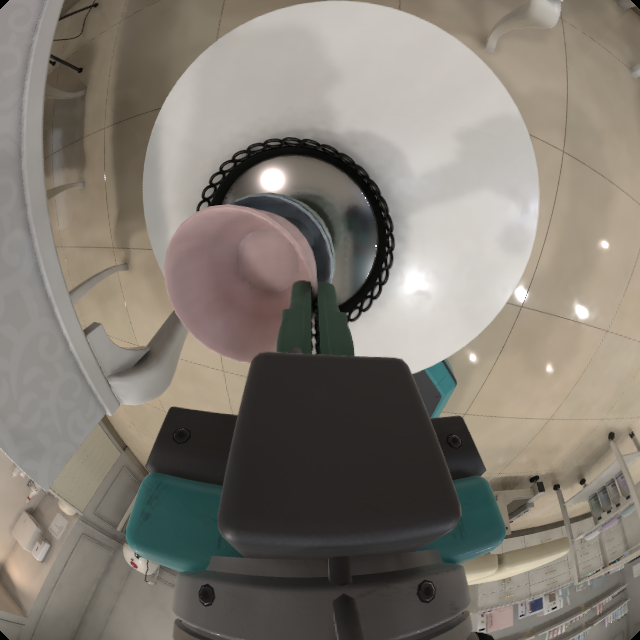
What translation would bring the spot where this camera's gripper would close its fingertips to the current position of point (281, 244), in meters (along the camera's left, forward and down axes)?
(0.026, 0.036, -0.042)

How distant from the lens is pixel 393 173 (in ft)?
0.722

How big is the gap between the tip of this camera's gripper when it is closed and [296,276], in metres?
0.053

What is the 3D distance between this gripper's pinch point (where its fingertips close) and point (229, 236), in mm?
88

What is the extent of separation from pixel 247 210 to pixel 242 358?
0.104 meters

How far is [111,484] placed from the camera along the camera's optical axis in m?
1.698

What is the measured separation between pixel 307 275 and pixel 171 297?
102 mm

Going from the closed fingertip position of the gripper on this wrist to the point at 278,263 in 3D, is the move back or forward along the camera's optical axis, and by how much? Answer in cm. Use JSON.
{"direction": "forward", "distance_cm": 4.4}

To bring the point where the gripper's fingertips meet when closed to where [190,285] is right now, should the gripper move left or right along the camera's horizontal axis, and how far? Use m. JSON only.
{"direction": "left", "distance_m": 0.094}

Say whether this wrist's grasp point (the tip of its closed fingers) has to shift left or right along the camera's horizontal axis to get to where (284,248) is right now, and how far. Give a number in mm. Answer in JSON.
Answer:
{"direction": "left", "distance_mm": 23}

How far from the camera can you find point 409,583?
0.077ft

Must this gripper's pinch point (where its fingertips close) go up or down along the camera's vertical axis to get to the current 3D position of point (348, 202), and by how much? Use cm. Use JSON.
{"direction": "up", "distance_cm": 9.6}

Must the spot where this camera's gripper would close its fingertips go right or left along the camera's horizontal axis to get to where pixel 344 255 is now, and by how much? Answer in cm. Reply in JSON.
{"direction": "right", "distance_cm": 2.9}

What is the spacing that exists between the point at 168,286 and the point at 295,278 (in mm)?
100

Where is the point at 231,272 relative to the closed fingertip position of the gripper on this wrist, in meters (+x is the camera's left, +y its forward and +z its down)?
(0.071, 0.050, -0.024)

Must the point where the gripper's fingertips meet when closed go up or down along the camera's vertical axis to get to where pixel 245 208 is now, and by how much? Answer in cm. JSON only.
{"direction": "up", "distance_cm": 4.3}

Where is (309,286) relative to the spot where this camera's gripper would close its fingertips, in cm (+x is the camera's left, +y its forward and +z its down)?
(0.2, -1.2, -0.3)

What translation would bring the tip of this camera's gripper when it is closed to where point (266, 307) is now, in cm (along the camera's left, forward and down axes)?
(4.0, 5.4, 0.6)

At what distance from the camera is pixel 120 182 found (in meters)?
0.700

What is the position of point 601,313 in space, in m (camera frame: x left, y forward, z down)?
(-1.031, 0.596, -0.024)
